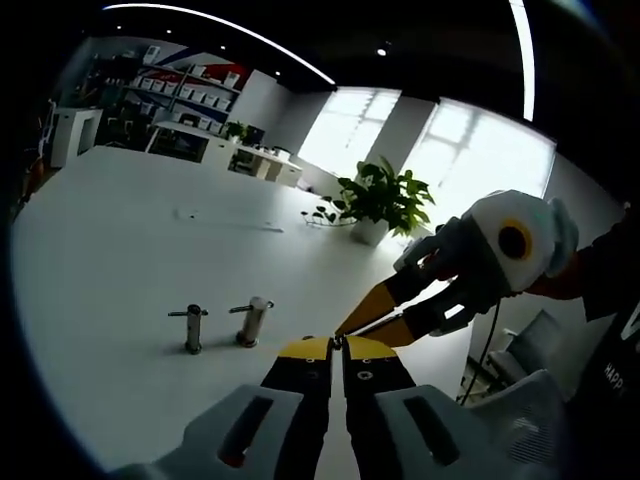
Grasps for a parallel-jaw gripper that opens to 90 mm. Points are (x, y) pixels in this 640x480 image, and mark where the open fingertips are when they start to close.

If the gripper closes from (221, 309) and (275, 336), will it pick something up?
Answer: Yes

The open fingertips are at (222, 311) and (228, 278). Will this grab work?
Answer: No

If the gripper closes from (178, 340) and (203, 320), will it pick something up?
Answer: Yes

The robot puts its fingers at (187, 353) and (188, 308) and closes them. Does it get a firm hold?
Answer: Yes

